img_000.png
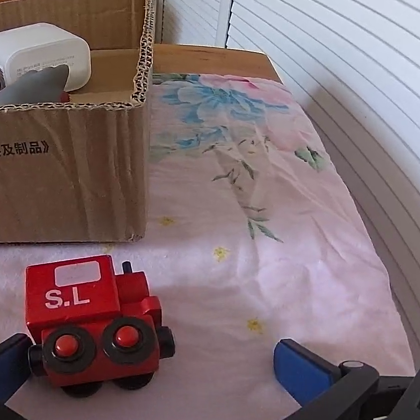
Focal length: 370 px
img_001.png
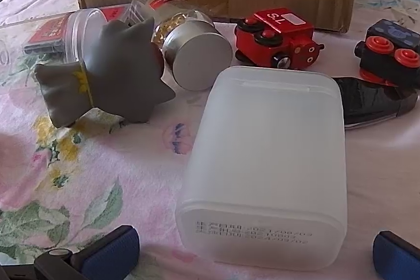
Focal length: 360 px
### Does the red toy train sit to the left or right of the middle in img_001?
Right

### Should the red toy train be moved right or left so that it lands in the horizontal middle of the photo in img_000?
Right

